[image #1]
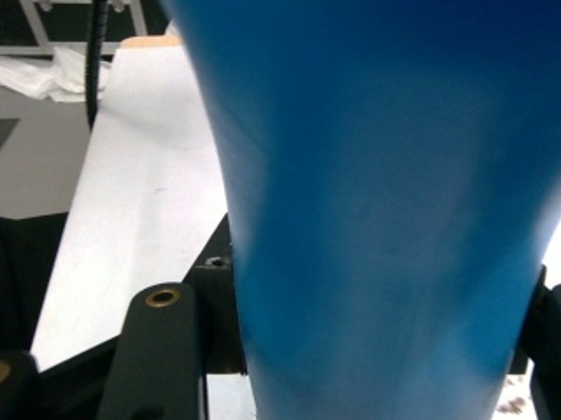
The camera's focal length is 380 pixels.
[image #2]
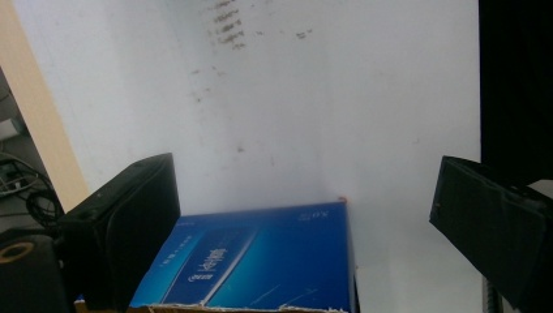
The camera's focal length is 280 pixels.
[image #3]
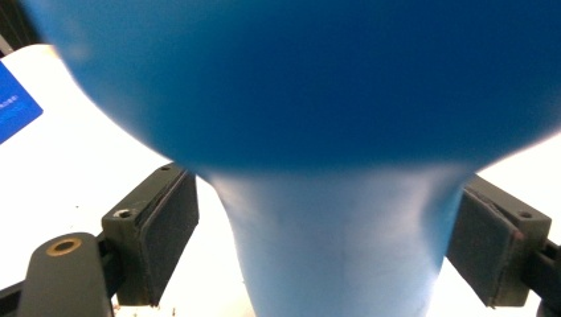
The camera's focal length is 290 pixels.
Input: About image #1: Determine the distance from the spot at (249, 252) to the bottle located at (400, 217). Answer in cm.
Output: 2.6 cm
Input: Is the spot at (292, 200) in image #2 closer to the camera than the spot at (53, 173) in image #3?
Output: no
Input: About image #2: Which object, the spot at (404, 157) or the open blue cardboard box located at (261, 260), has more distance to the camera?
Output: the spot at (404, 157)
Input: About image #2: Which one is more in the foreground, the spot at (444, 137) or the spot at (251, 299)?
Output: the spot at (251, 299)
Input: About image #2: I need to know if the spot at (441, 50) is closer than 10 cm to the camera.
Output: no
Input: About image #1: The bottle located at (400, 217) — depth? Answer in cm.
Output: 4.9 cm
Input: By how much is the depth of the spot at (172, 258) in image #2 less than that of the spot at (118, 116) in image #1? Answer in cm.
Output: 9.4 cm
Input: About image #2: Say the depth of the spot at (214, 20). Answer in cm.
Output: 30.5 cm
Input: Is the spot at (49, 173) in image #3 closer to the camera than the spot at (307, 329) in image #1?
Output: no
